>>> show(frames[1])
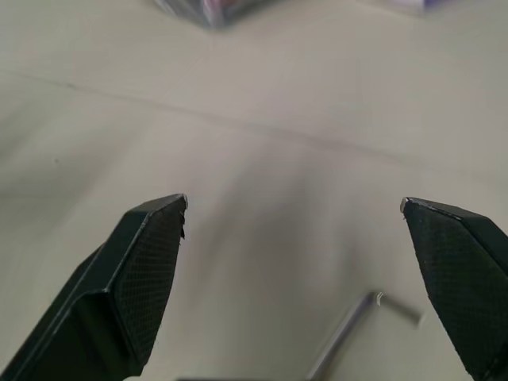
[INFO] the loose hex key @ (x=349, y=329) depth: 14 centimeters
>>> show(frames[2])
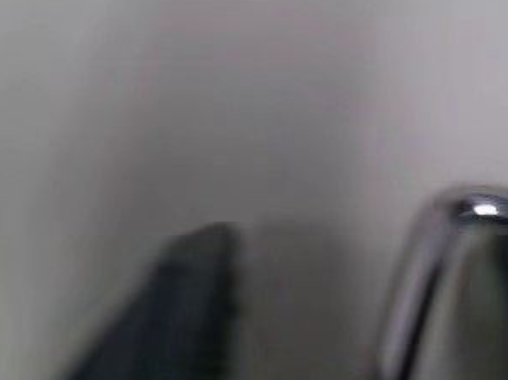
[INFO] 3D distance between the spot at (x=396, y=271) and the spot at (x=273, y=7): 6 centimeters
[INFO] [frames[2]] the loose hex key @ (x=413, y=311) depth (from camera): 9 centimeters
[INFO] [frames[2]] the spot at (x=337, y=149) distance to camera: 11 centimeters
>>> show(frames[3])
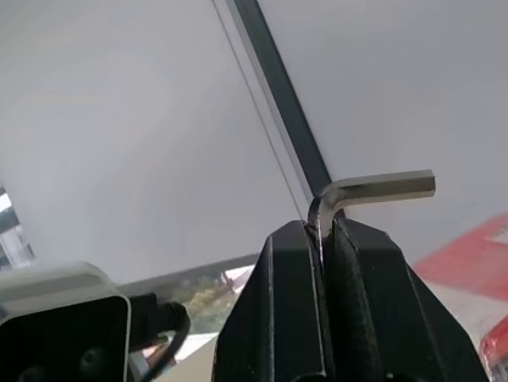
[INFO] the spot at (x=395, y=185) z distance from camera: 10 centimeters
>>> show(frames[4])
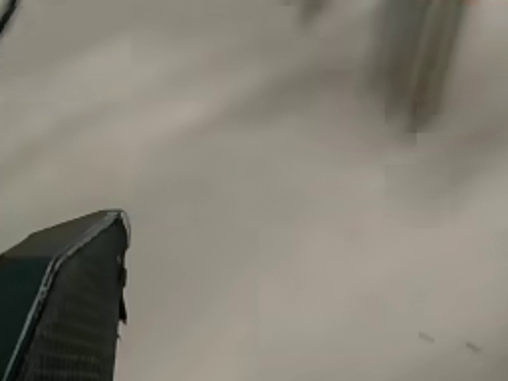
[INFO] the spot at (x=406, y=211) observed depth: 24 centimeters
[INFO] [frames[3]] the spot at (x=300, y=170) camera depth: 109 centimeters
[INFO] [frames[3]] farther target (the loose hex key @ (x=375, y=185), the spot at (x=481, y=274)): the spot at (x=481, y=274)
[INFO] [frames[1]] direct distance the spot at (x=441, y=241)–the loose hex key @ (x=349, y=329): 8 centimeters
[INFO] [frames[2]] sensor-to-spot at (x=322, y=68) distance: 12 centimeters
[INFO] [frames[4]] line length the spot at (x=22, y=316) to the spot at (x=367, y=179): 19 centimeters
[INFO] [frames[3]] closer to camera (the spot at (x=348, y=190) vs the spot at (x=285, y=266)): the spot at (x=285, y=266)
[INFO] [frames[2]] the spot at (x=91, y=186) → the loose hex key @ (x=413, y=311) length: 6 centimeters
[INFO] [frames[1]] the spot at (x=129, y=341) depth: 6 centimeters
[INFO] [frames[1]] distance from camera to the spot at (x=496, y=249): 7 centimeters
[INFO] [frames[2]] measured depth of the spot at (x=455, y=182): 11 centimeters
